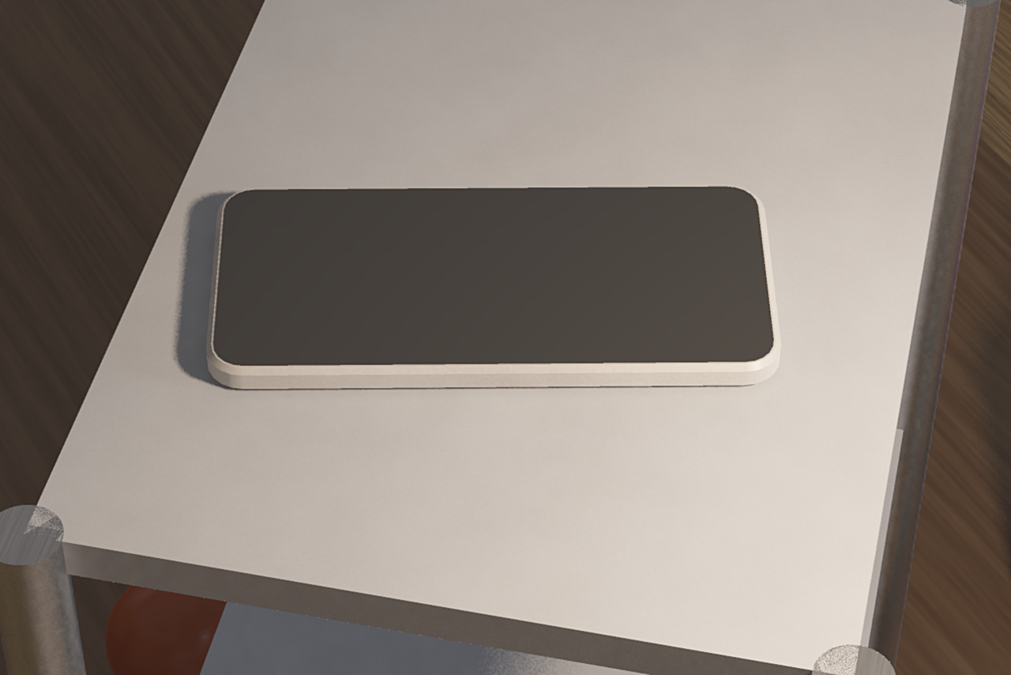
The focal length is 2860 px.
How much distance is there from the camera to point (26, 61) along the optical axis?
1.46 meters

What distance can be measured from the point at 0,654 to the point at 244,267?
1.497 ft

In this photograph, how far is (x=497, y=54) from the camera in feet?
2.80

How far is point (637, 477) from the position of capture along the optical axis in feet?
2.40

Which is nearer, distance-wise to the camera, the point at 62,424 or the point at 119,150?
the point at 62,424

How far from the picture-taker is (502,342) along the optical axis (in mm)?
754

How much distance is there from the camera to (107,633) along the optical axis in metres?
1.14

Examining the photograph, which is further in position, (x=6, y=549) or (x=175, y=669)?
(x=175, y=669)

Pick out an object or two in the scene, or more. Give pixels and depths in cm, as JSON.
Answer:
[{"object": "ball", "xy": [160, 632], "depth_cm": 112.4}]

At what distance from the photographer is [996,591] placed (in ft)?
3.97

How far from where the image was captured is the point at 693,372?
749 mm

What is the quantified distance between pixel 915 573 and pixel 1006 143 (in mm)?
1471

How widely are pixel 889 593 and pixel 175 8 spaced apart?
594 millimetres

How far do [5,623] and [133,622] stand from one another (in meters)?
0.40

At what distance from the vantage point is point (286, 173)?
0.81m

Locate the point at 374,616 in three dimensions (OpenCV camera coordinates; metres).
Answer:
(-0.032, 0.069, 0.708)

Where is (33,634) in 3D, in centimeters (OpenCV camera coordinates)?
(-12.0, 7.5, 72.7)

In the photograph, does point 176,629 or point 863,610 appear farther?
point 176,629
